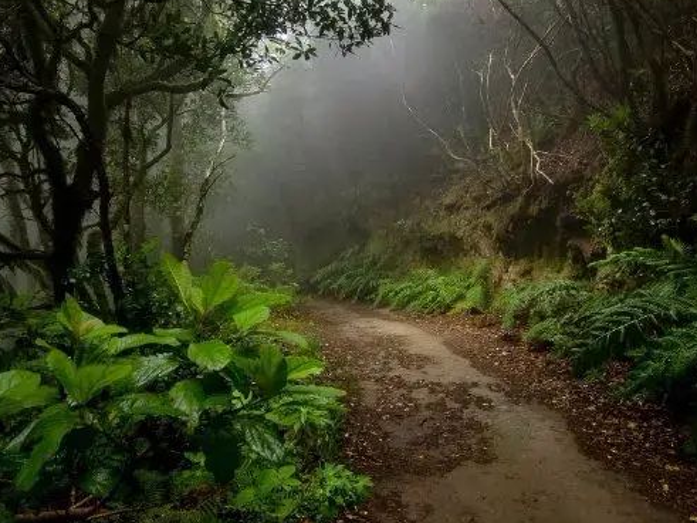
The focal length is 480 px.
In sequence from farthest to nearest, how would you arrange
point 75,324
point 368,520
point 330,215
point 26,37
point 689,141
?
point 330,215
point 689,141
point 26,37
point 368,520
point 75,324

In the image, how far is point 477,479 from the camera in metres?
4.28

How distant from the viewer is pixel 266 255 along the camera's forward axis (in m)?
23.7

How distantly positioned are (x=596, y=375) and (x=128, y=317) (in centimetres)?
497

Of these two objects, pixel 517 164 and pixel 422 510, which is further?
pixel 517 164

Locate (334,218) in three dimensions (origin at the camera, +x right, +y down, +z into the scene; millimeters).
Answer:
(-673, -2086, 23484)

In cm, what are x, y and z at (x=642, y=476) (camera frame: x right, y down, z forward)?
(259, 189, 413)

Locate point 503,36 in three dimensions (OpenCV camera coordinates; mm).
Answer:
(5297, -7680, 16542)

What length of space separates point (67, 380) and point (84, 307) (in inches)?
107

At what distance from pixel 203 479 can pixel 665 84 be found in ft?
28.1

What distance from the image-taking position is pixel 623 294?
6554mm

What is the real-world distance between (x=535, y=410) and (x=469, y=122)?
48.0 ft

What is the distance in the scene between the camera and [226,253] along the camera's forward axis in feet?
99.3

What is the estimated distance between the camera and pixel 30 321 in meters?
2.93

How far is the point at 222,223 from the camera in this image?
3279cm

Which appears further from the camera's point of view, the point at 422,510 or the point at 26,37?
the point at 26,37

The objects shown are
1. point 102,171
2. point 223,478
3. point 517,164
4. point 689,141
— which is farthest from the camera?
point 517,164

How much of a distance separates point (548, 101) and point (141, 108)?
1111 cm

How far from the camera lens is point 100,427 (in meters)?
1.70

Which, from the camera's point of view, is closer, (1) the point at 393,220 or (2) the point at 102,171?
(2) the point at 102,171

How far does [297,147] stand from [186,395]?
27.2 m

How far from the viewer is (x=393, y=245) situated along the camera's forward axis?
17.5 m

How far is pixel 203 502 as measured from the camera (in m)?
2.54
